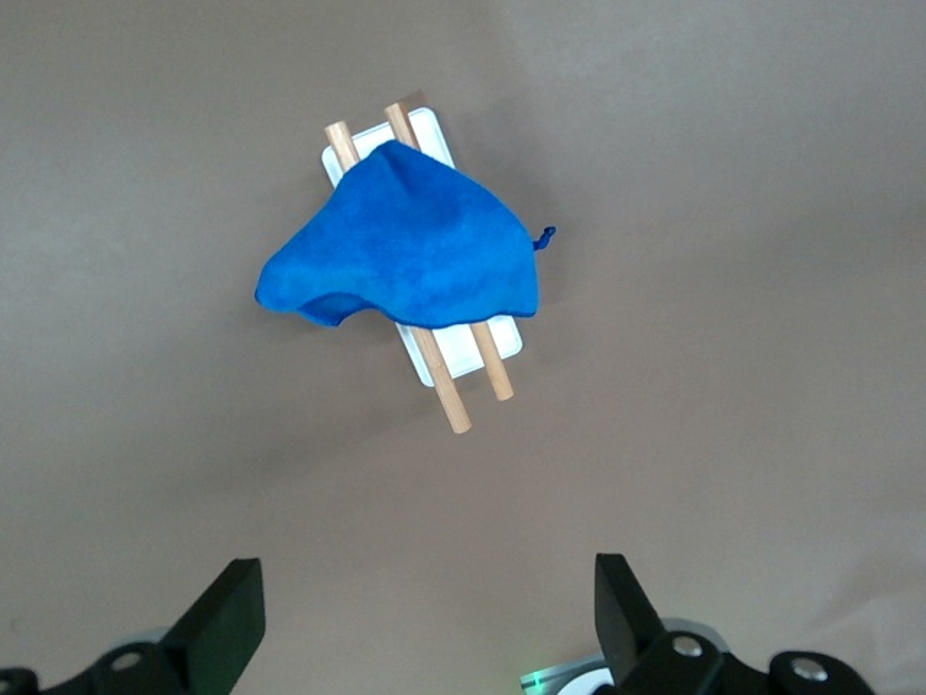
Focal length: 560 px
Q1. Find the distance between the blue cloth at (413, 242) and the camera.
A1. 15 inches

Q2. Side offset from my fingertips to the blue cloth at (413, 242)?
A2. 1 inch to the left

